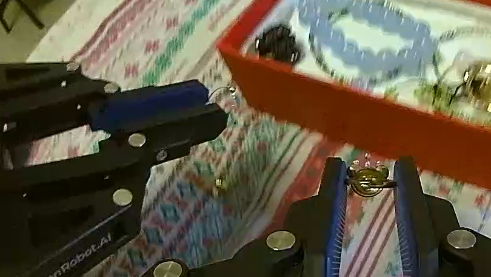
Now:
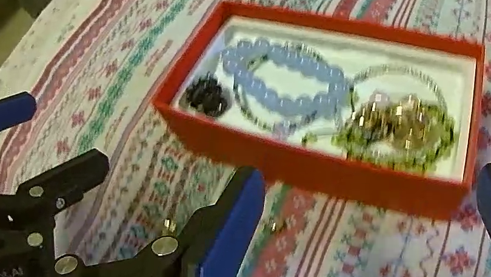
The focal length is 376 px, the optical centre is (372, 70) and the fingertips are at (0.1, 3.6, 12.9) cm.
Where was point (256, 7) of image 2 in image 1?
out of view
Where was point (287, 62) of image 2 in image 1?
[368, 17]
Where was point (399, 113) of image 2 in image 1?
[488, 72]
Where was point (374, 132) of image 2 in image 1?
[460, 93]
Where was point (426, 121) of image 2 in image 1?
out of view
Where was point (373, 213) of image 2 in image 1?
[450, 185]
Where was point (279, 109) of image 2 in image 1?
[359, 62]
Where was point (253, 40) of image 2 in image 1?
out of view
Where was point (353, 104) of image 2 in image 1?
[436, 65]
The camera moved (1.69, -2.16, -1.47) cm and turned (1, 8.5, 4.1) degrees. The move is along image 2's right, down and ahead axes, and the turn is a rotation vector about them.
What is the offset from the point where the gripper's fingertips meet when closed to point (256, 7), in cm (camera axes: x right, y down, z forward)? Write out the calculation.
Match in image 1: out of view, so can't triangulate
Depth ~ 24.7 cm
Right of the camera ~ -8.0 cm
Down from the camera ~ -4.4 cm
Offset = (right, down, depth) - fingertips = (-8.0, -4.4, 24.7) - (0.1, 3.6, 12.9) = (-8.1, -8.0, 11.8) cm
Between the fingers? no
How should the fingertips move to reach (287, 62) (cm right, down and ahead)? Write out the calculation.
Match in image 1: (368, 17)
Lens distortion: small
Corrected for the turn = (368, 17) rotated by (-1, -8.5, -4.1) degrees = (308, 25)
Disparity in y = 25 - 62 = -37 px
Pixels from centre = 25 - 70 = -45 px
Depth = (focal length * move down - pixels from centre * move ahead) / disparity = (376 * (-2.16) - (-45) * (-1.47)) / (-37) = (-812.16 - 66.15) / (-37) = -878.31 / (-37) = 23.7 cm
Right of the camera ~ -5.5 cm
Down from the camera ~ -0.6 cm
Offset = (right, down, depth) - fingertips = (-5.5, -0.6, 23.7) - (0.1, 3.6, 12.9) = (-5.6, -4.2, 10.8) cm
Between the fingers? no
